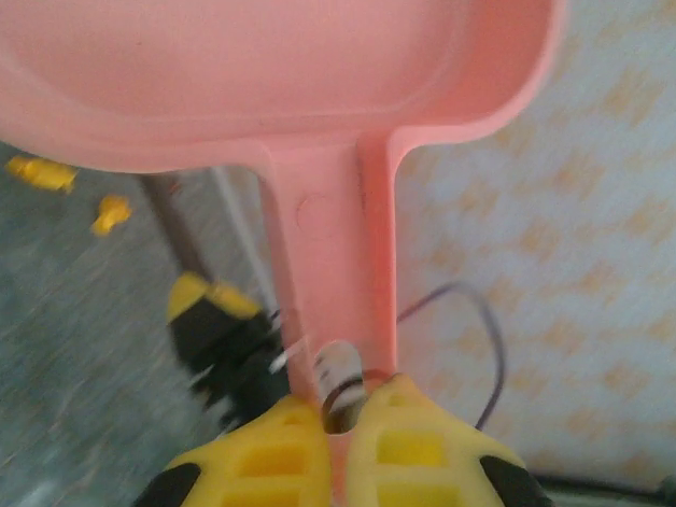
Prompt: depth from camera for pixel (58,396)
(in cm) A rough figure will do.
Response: 41 cm.

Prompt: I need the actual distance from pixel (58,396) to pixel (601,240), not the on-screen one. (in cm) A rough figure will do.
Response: 63 cm.

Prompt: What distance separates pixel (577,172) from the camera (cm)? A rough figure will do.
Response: 50 cm.

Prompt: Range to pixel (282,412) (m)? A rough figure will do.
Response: 0.08 m.

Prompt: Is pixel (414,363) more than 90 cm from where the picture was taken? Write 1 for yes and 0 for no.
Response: 0

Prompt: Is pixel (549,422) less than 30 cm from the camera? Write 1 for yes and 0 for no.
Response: 0

